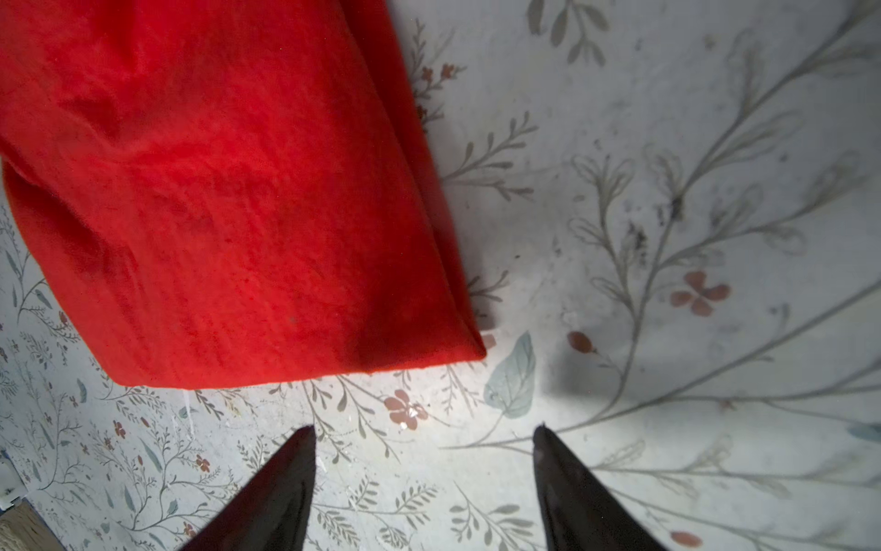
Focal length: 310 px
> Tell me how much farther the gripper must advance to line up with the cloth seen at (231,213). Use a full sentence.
Only counting the approach direction, the cloth seen at (231,213) is forward of the fingertip plane by 53 millimetres.
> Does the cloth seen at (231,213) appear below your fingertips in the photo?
No.
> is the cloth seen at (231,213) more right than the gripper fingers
no
